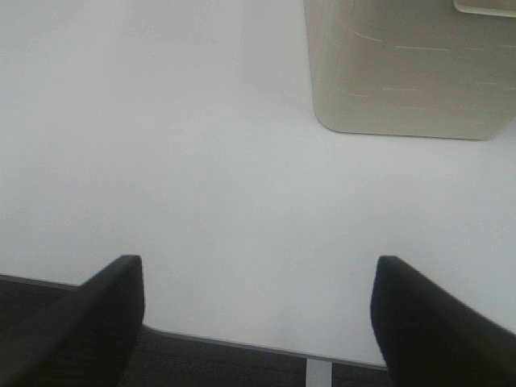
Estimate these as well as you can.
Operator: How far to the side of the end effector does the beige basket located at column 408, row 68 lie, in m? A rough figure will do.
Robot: 0.14 meters right, more or less.
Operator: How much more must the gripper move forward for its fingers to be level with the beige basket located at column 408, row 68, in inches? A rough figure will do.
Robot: 11 inches along the approach axis.
